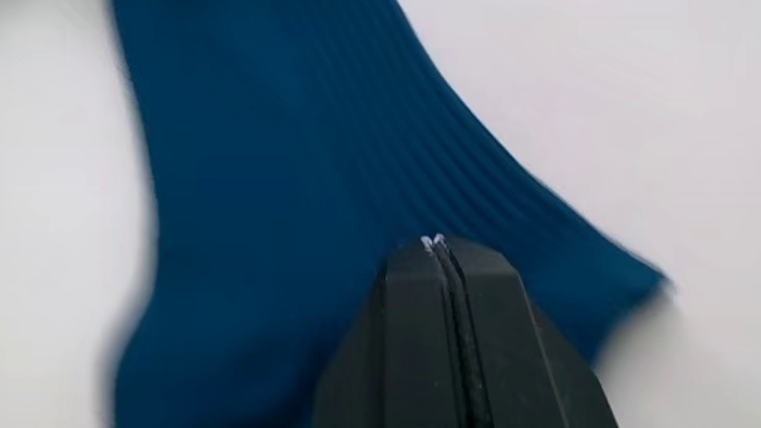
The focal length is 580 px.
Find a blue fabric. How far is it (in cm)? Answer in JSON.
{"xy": [313, 143], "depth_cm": 13.3}
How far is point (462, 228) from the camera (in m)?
0.117
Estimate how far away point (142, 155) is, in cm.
13.4
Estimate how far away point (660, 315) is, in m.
0.108
